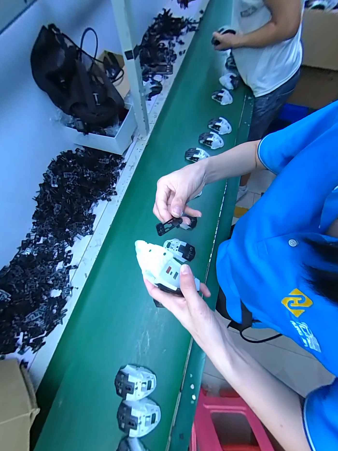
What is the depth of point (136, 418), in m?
0.42
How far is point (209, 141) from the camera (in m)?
0.70
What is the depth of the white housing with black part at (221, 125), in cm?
74.1
